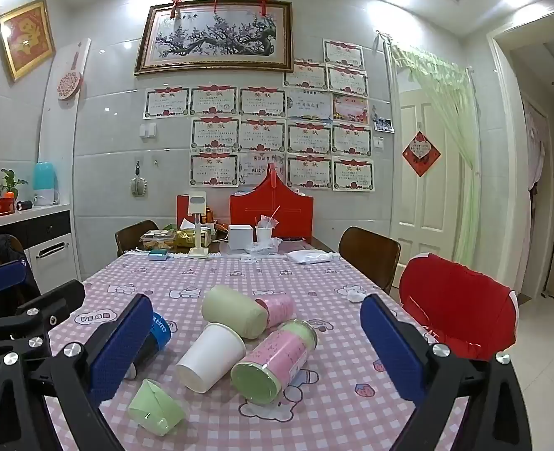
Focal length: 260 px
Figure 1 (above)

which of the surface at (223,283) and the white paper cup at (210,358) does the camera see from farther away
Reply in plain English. The surface at (223,283) sits farther back.
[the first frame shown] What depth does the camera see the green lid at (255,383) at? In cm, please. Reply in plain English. 26.3 cm or so.
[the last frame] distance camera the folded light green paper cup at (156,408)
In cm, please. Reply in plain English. It's about 18.9 cm away.
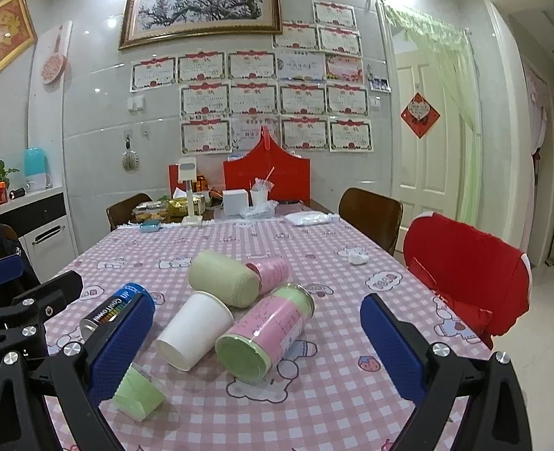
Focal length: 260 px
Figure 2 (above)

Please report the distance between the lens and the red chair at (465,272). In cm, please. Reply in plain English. 50.9 cm or so.
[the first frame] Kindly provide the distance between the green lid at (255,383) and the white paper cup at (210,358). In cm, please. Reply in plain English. The distance is about 6.7 cm.
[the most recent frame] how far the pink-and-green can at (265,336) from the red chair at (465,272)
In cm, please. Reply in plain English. It's about 55.2 cm.
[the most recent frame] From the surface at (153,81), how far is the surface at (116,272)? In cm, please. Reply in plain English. Close to 115.9 cm.
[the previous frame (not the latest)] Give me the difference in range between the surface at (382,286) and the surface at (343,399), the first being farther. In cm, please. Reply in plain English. 57.0 cm behind.
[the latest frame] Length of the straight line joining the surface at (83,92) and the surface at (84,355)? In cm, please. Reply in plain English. It comes to 172.2 cm.
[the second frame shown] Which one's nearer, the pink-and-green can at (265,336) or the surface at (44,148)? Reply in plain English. Closer: the pink-and-green can at (265,336)
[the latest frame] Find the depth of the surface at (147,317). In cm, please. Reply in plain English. Around 9.8 cm.
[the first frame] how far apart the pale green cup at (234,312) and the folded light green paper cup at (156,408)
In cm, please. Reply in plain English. roughly 22.6 cm
